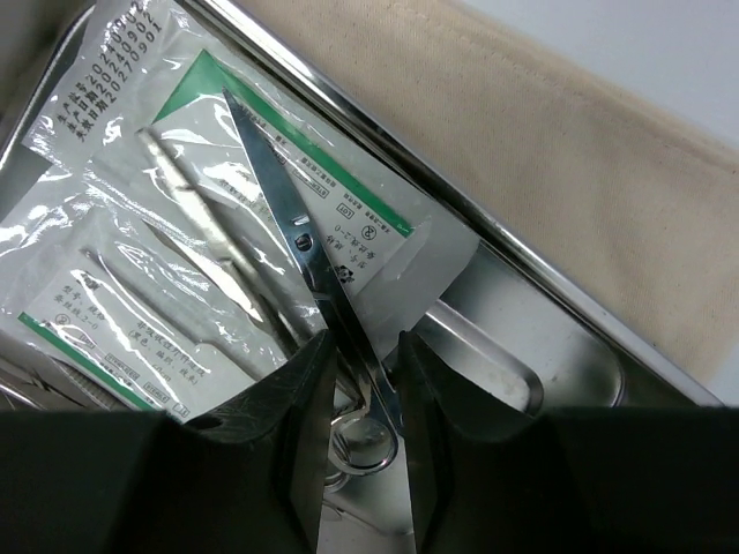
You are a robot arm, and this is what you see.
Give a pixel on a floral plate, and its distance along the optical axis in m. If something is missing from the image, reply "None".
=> None
